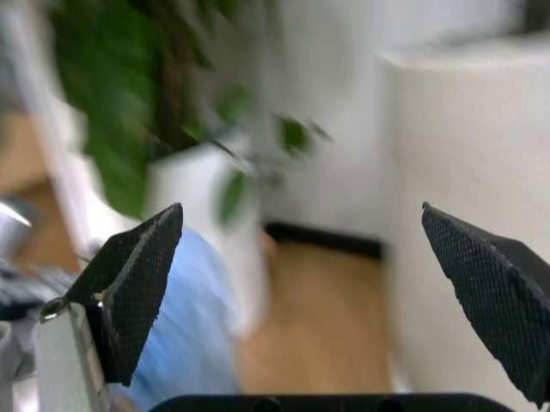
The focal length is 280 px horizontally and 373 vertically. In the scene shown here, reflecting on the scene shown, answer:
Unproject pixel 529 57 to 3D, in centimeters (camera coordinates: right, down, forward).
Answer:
(17.0, -7.6, 18.3)

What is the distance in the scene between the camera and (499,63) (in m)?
0.194

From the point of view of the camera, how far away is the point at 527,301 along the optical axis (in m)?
0.071

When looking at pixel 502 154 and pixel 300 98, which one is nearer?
pixel 502 154

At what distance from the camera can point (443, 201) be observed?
0.827 ft

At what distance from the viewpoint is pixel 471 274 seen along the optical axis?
0.292ft

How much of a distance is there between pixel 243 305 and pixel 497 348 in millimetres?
788

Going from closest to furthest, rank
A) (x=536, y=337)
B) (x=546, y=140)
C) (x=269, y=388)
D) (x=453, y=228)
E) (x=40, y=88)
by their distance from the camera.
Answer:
(x=536, y=337) < (x=453, y=228) < (x=546, y=140) < (x=269, y=388) < (x=40, y=88)

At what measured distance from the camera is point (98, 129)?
0.499 meters

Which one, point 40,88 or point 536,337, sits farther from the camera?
point 40,88

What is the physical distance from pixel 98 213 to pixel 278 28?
2.497 ft

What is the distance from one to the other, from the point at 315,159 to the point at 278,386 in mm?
559

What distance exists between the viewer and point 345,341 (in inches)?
26.79

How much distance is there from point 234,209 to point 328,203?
19.94 inches

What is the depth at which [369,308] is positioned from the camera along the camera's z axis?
738 mm

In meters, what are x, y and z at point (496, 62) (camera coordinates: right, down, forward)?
(0.158, -0.078, 0.195)

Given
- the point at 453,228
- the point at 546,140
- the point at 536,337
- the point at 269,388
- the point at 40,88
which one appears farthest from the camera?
the point at 40,88

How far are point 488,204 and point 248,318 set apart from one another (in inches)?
26.53

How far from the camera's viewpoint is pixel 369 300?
0.758 metres

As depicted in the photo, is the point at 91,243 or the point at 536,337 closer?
the point at 536,337

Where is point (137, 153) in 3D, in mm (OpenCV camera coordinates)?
(-240, -74, 489)

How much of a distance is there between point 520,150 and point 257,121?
915mm

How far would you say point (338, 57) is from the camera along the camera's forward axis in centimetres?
81.0
